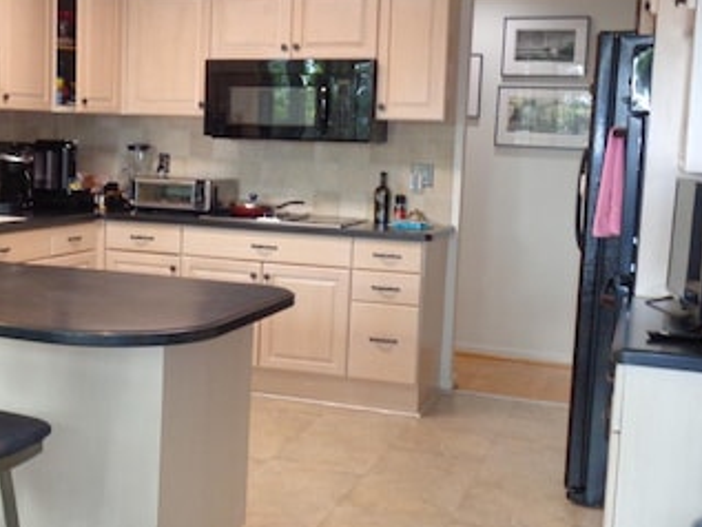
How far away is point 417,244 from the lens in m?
5.03

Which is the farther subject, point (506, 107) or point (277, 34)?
point (506, 107)

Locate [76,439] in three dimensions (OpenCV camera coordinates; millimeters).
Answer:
(-697, 449, 2526)

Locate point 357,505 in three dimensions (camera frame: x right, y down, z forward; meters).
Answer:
(0.02, 0.90, 3.80)

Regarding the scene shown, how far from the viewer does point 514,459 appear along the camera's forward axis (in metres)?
4.54

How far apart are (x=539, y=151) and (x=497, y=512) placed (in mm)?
3148

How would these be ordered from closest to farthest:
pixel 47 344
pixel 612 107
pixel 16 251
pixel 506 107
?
pixel 47 344 < pixel 612 107 < pixel 16 251 < pixel 506 107

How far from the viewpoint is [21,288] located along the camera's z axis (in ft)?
8.78

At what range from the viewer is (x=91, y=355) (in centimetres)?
250

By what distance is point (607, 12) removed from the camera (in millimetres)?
6317

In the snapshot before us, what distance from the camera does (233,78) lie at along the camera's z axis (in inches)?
214

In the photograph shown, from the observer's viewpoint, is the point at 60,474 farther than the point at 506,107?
No

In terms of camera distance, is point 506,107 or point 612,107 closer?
point 612,107

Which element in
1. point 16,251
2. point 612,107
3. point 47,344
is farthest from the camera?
point 16,251

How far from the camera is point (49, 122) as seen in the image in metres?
5.96

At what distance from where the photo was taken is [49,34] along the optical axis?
17.2ft

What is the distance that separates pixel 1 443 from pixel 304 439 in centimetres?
254

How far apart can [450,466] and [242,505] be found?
1521mm

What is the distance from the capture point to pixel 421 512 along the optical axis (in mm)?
3796

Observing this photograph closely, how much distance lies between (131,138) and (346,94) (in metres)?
1.51

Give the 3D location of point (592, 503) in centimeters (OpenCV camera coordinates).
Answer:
(89, 90, 400)

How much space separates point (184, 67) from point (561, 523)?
316 cm

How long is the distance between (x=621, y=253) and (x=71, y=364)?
7.29 feet
